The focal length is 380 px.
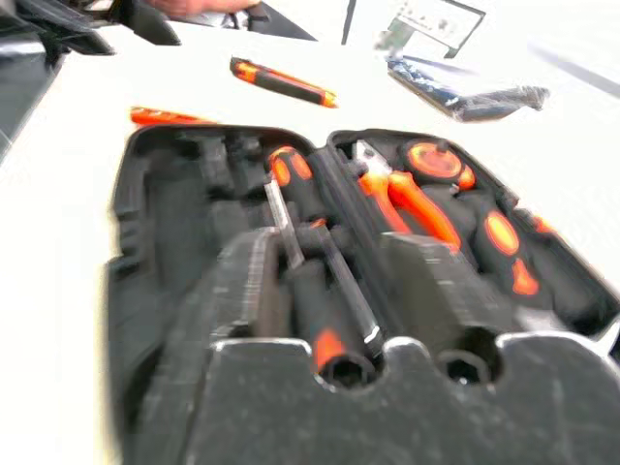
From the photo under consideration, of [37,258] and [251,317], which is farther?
[37,258]

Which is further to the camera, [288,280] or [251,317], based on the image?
[288,280]

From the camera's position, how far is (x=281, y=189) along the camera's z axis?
27.0cm

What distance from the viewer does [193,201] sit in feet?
0.853

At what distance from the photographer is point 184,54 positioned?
0.476 metres

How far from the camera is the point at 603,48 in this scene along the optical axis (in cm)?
70.2

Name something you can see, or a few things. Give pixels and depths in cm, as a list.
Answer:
- screwdriver handle (324,320): 18.8 cm

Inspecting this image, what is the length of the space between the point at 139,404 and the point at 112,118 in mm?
267

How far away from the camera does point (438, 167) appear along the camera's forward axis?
32.1cm

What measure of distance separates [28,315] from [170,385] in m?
0.164

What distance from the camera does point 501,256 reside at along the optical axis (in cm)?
24.8

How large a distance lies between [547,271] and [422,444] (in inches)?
9.90

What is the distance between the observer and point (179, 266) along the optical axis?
0.705 ft

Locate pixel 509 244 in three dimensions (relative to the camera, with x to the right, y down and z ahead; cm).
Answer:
(13.6, 0.9, 25.6)

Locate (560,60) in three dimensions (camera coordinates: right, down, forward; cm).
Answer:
(51.3, -34.4, 76.7)

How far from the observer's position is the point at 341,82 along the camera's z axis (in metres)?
0.517

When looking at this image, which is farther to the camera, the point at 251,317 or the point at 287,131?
the point at 287,131

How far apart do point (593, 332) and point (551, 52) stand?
779mm
